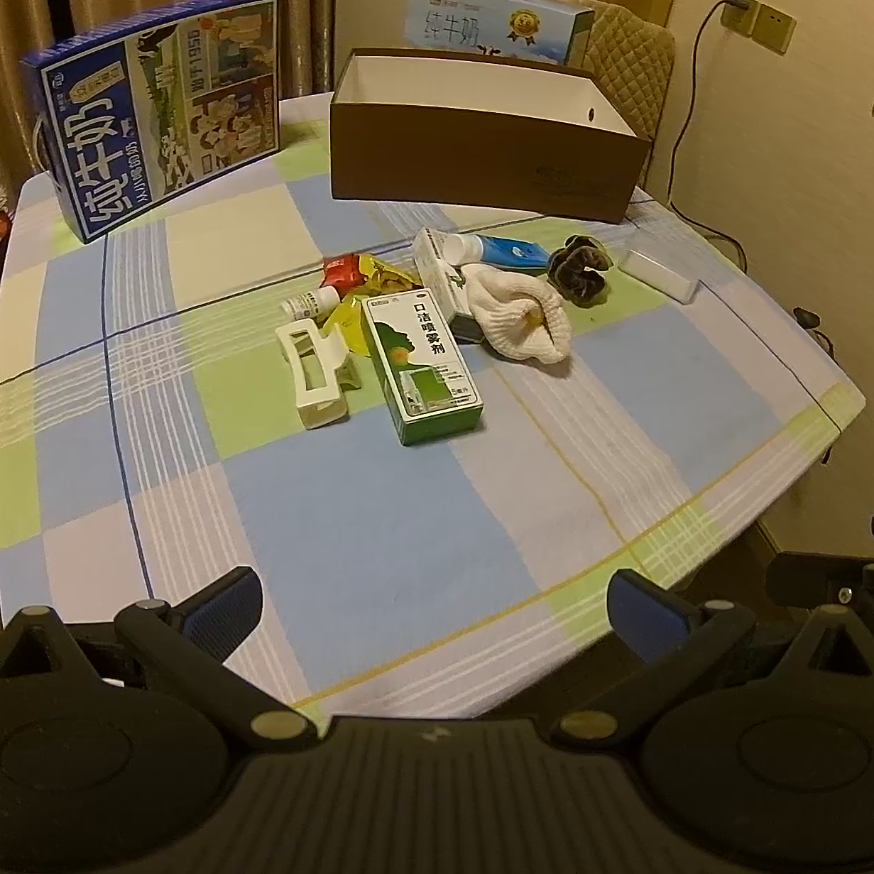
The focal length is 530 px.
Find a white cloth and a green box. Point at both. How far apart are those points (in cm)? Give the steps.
White cloth: at (520, 316), depth ≈ 38.4 cm
Green box: at (434, 400), depth ≈ 35.2 cm
Gap across the image ≈ 9.2 cm
Depth gap = 38.4 − 35.2 = 3.2 cm
Distance = √(gap across the image² + depth gap²) = √(9.2² + 3.2²) = 9.7 cm
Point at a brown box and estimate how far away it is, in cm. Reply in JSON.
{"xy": [422, 127], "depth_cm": 46.6}
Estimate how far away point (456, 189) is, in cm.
53.5
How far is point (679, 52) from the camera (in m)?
0.84
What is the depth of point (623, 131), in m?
0.54
